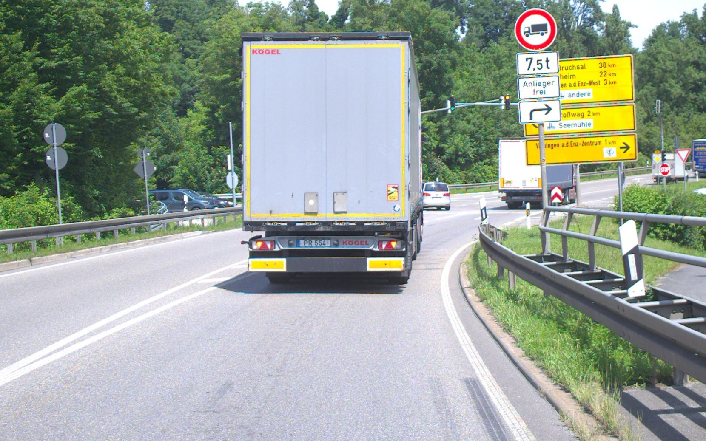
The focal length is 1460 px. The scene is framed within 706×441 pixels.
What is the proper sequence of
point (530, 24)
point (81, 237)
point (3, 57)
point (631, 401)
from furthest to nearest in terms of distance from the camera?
point (3, 57) > point (81, 237) > point (530, 24) > point (631, 401)

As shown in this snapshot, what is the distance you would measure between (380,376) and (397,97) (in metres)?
9.76

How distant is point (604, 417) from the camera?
930cm

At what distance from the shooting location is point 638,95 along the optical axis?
39103mm

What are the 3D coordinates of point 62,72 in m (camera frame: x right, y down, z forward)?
(-8.69, -4.39, 43.61)

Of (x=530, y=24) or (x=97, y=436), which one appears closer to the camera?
(x=97, y=436)

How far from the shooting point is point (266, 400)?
1075cm

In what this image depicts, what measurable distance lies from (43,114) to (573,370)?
110ft

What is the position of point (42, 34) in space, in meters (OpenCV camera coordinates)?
(-9.17, -5.47, 43.07)

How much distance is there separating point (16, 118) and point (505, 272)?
20.5 meters

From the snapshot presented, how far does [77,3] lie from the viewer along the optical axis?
142 feet

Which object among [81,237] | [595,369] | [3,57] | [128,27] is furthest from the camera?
[128,27]

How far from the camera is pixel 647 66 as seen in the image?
3915 cm

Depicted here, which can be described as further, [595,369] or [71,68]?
[71,68]

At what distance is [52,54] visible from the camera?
4443cm

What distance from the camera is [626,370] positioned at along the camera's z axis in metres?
10.8

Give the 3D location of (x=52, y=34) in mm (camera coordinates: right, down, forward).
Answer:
(-8987, -5529, 43584)

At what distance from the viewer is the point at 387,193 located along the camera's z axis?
70.9 feet

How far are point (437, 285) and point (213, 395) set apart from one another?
43.4 feet

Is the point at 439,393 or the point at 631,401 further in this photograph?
the point at 439,393

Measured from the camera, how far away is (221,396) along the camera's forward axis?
11.2m

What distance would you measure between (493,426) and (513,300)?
815 centimetres

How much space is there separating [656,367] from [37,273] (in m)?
18.2
